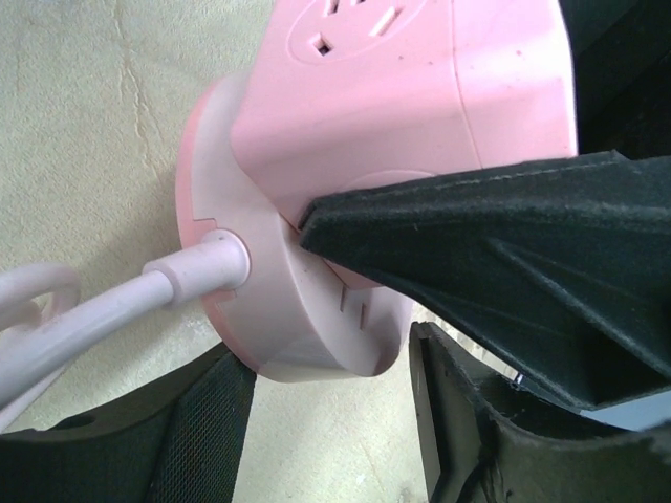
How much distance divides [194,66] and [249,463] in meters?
0.17

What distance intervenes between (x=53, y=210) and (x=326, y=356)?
0.351ft

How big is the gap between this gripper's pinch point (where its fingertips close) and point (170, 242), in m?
0.08

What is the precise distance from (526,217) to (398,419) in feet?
0.74

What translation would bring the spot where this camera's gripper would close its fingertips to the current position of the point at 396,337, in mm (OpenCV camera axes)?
(17, 1, -10)

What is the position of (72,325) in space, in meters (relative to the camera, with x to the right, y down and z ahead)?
(-0.044, 0.012, 0.078)

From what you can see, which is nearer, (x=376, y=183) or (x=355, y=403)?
(x=376, y=183)

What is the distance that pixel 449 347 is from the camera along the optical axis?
0.372ft

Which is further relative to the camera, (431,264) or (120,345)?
(120,345)

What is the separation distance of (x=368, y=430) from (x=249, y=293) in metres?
0.18

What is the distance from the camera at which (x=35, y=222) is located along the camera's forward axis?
0.15m

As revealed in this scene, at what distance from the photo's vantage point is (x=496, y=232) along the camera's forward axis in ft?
0.26

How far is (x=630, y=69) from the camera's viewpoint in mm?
121

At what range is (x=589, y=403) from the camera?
9.8cm

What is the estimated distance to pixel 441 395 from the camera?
99 millimetres

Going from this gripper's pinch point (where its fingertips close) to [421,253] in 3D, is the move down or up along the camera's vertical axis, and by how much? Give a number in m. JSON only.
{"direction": "up", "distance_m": 0.025}

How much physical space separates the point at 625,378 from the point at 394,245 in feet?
0.20

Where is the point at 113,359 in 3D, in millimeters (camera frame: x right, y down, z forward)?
(-80, 39, 167)

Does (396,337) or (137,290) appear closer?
(137,290)

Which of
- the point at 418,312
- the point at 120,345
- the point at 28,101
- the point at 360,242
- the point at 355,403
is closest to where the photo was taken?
the point at 360,242

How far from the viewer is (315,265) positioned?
4.12 inches

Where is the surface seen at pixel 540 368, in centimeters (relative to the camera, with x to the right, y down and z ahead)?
(4.6, 2.6, 9.8)

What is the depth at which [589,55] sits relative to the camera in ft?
0.39

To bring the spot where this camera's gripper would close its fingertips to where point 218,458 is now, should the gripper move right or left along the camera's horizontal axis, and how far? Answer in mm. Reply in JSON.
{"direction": "left", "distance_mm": 28}

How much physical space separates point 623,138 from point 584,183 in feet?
0.23

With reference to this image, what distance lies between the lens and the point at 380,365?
0.425 feet

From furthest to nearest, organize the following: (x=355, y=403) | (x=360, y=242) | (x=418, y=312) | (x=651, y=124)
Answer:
(x=418, y=312) → (x=355, y=403) → (x=651, y=124) → (x=360, y=242)
